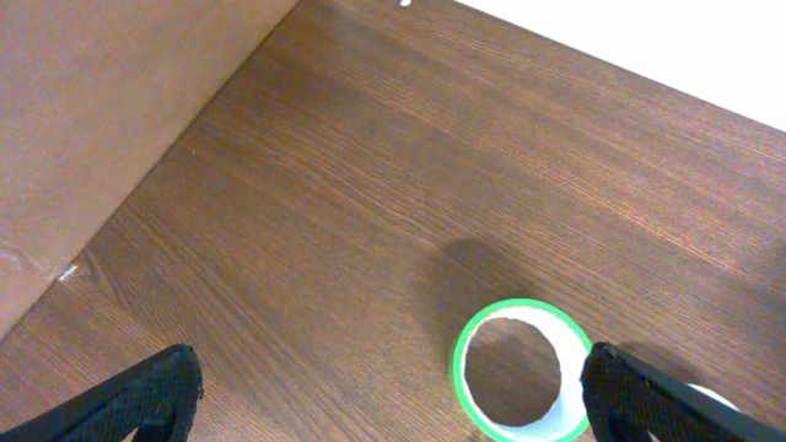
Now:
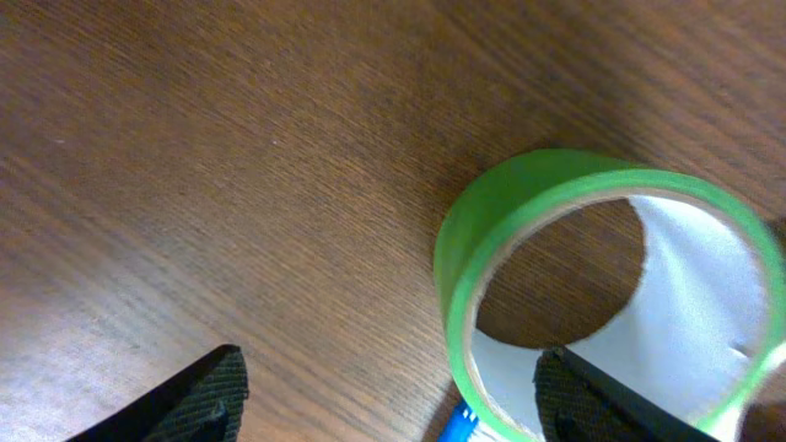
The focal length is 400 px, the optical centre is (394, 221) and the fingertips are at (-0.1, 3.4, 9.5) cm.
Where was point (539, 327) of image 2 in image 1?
[512, 410]
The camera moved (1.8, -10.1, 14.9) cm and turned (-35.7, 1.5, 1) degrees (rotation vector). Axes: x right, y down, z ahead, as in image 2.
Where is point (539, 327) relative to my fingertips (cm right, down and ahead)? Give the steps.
Same point in image 1: (512, 410)
Lens distortion: small
With the camera's turn undone = (512, 410) rotated by (35.7, -1.5, -1) degrees = (492, 145)
Shift in y = 145 − 327 = -182 px
Pixels from centre = 145 − 221 = -76 px
Depth = (focal length × move down − pixels from centre × move ahead) ÷ shift = (400 × (-10.1) − (-76) × 14.9) ÷ (-182) = (-4040 − (-1132.4)) ÷ (-182) = -2907.6 ÷ (-182) = 16.0 cm
Right of the camera = (x − centre x) × depth ÷ focal length = (539 − 394) × 16.0 ÷ 400 = 5.8 cm
Down from the camera = (y − centre y) × depth ÷ focal length = (327 − 221) × 16.0 ÷ 400 = 4.2 cm
From the fingertips = (right, down, depth) − fingertips = (5.8, 4.2, 16.0) − (-0.1, 3.4, 9.5) = (5.9, 0.8, 6.5) cm
Between the fingers? no
